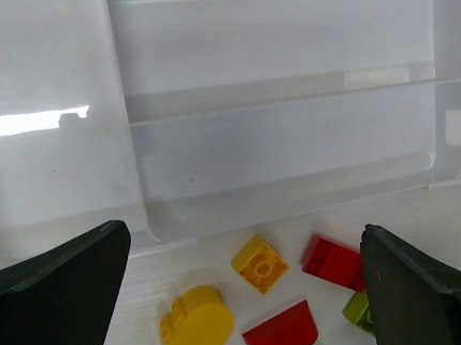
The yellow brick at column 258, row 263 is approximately 37 mm in width.
